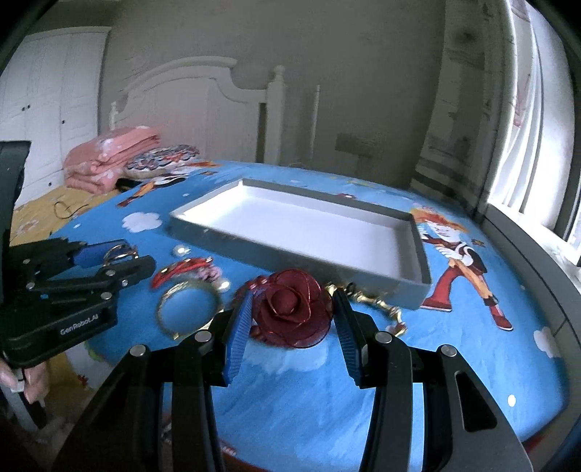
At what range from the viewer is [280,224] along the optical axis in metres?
0.304

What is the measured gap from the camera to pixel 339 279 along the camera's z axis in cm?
19.5

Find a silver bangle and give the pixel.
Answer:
(171, 294)

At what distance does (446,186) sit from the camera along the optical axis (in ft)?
1.995

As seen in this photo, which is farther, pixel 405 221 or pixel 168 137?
pixel 168 137

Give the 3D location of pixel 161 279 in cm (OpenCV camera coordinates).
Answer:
(-12.2, 3.7, 18.2)

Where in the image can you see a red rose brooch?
(291,309)

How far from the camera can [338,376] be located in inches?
5.15

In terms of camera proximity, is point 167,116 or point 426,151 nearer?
point 426,151

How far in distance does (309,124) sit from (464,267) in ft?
3.048

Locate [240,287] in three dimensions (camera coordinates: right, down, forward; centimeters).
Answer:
(-4.7, 4.3, 19.9)

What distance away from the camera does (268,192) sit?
372 millimetres

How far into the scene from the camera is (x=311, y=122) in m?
0.947

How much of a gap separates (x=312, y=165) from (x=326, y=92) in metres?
0.371

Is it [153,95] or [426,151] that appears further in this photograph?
[153,95]

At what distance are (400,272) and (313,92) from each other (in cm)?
97.1

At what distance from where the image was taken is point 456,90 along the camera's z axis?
0.470 m

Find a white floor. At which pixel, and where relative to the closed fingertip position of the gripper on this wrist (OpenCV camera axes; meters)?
(203,229), offset (-0.095, -0.048, 0.097)

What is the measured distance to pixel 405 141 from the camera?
0.864m

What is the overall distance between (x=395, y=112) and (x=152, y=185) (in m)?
0.986
